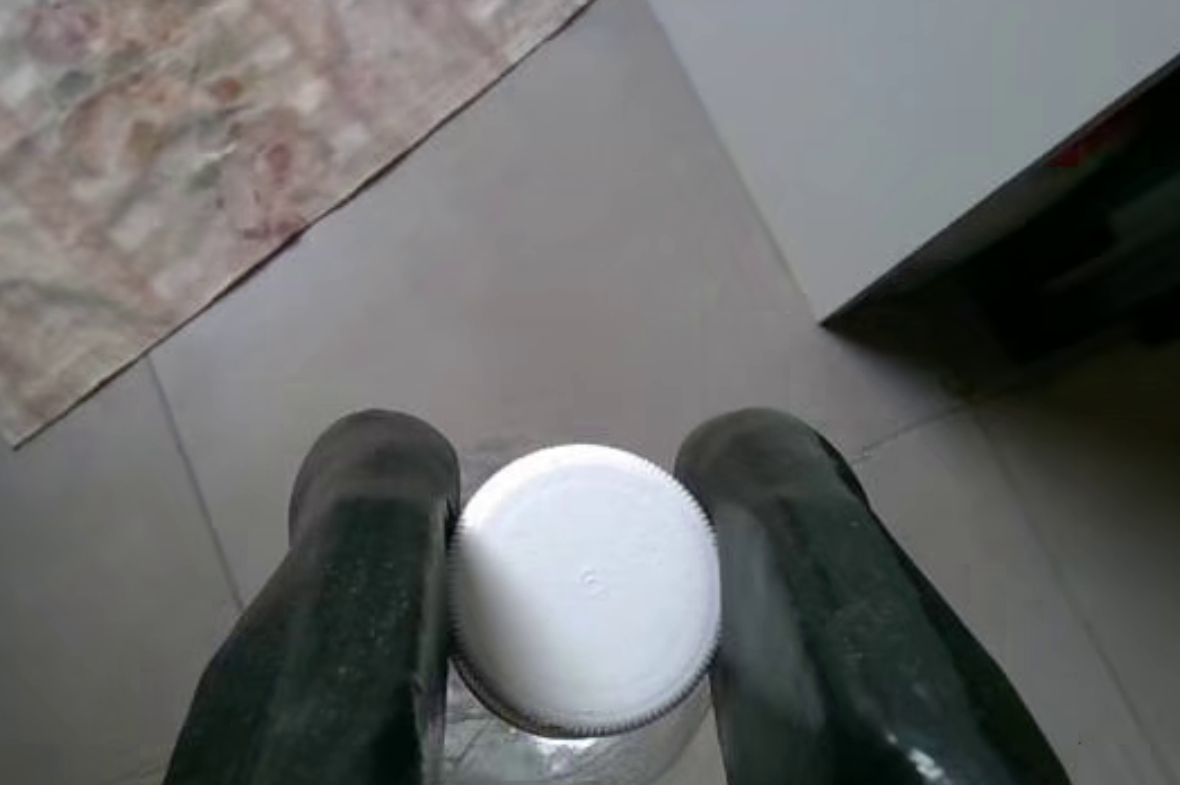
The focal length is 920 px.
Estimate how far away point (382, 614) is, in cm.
6.4
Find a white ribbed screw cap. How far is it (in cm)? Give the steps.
Position in the image: (583, 592)
Opposite edges: (584, 445), (584, 734)
Size in the image = 734 - 445 = 289 px
Actual size ≈ 2.7 cm
Distance from the camera = focal length · actual size / size in the image = 920 · 2.7 / 289 = 8.6 cm
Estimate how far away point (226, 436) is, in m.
0.708
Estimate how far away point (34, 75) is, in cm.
74.3
